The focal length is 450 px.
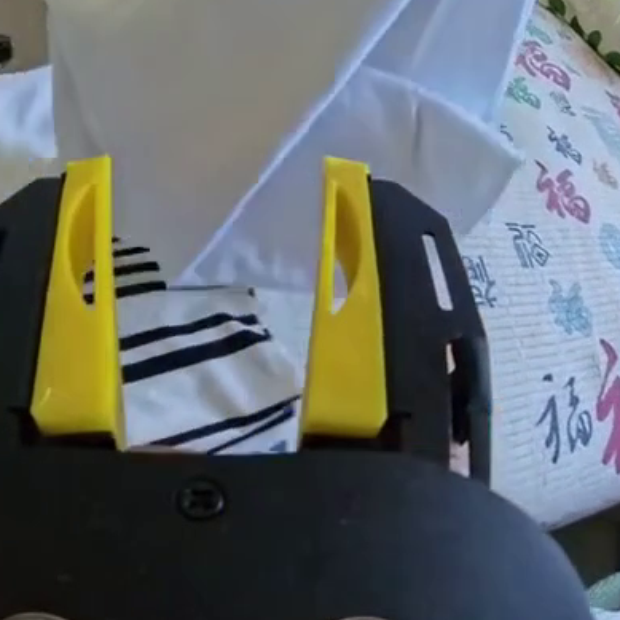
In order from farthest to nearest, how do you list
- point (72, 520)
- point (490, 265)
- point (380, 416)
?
point (490, 265)
point (380, 416)
point (72, 520)

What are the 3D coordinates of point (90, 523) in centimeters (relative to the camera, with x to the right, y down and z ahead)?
(-2.5, 2.9, 5.2)

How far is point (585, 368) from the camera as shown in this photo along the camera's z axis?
64.7 centimetres

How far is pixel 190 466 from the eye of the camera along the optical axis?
0.060m

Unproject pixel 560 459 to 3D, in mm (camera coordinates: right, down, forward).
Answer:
(343, 226, 584)

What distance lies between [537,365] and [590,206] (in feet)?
1.313

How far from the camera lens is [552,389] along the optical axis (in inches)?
24.41

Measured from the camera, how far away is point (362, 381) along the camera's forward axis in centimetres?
7.8

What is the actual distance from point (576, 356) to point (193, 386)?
1.890 ft

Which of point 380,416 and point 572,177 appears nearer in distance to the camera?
point 380,416

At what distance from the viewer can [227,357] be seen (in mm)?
376

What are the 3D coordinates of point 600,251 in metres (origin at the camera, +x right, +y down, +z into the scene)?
(0.545, -0.066, 0.768)

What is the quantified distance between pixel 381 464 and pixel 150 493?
0.031 meters

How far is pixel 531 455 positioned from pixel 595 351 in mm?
215

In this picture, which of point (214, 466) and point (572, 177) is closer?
point (214, 466)

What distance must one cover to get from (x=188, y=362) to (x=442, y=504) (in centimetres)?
32.2

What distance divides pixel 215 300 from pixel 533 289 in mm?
512

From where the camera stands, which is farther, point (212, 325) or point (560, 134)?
point (560, 134)

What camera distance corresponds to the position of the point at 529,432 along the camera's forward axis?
582 millimetres

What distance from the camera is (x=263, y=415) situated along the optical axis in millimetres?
374

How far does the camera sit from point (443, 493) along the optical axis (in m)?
0.063

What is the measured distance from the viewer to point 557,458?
583 millimetres

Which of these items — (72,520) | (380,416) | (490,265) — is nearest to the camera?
(72,520)
